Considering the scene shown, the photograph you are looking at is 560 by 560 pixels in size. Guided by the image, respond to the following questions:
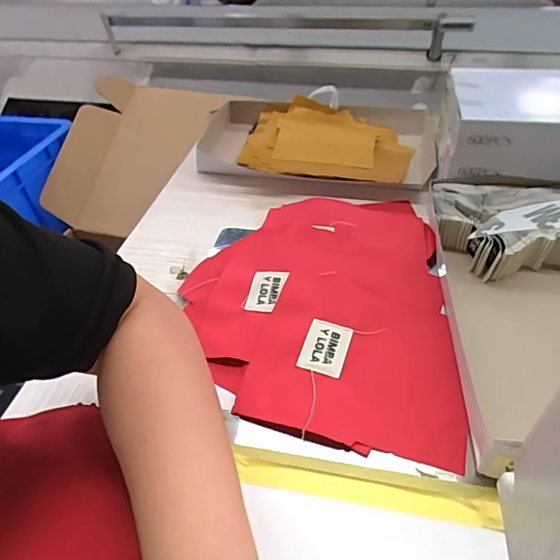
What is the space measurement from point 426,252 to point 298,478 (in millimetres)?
266

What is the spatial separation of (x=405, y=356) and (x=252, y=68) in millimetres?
969

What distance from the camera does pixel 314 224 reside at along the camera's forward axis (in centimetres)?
48.4

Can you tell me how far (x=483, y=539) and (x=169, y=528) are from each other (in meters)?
0.187

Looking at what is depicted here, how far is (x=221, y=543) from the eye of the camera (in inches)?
7.97

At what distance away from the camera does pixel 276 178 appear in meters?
0.593

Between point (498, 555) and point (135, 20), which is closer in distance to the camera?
point (498, 555)

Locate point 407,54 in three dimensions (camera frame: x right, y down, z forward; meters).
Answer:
(0.314, -0.557, 1.099)

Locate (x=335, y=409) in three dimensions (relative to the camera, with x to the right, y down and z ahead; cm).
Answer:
(4.1, 9.6, 32.8)

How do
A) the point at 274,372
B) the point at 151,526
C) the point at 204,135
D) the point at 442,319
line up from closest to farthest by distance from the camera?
the point at 151,526 → the point at 274,372 → the point at 442,319 → the point at 204,135

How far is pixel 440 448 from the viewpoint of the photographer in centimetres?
30.6

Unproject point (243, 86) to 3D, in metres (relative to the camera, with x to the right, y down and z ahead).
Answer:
(-0.088, -0.470, 1.082)

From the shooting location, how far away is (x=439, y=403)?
33.6 cm

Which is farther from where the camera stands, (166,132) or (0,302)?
(166,132)

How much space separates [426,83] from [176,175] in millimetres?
781

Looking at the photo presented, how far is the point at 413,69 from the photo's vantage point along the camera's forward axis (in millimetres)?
1148

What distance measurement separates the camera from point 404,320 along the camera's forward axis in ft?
1.276

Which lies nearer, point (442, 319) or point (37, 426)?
point (37, 426)

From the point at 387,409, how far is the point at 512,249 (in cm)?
20.4

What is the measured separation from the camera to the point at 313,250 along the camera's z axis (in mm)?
442

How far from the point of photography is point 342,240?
1.523ft

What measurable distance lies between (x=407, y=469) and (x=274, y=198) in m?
0.369

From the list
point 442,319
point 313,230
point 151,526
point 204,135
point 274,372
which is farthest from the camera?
point 204,135
